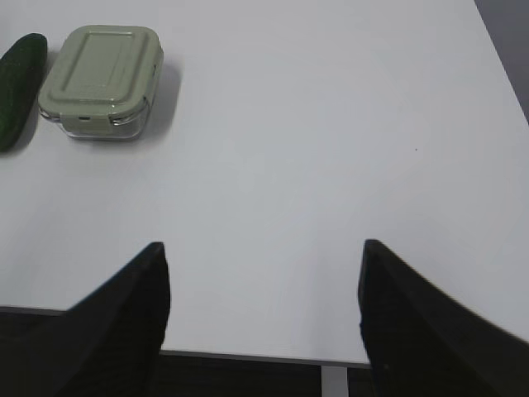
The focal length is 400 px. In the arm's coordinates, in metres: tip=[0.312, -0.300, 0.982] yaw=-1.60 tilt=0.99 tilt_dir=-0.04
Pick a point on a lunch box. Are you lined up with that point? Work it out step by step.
Lunch box: pixel (103, 80)
Spot straight below the gripper: (253, 373)
Error right in the picture ≈ -0.150 m
Error up in the picture ≈ 0.268 m
Picture right, in the arm's axes = (cos(yaw), sin(yaw)) = (cos(-1.60), sin(-1.60)) = (-0.029, -1.000)
Picture up, in the arm's axes = (-sin(yaw), cos(yaw)) = (1.000, -0.029)
Move = error right * picture right + error up * picture up = -0.150 * (-0.029, -1.000) + 0.268 * (1.000, -0.029) = (0.272, 0.142) m
Target = tip + move = (0.312, -0.300) + (0.272, 0.142) = (0.584, -0.158) m
Length of the move = sqrt(0.272^2 + 0.142^2) = 0.307 m
Lined up (within 0.02 m)? 0.307 >= 0.02, so no
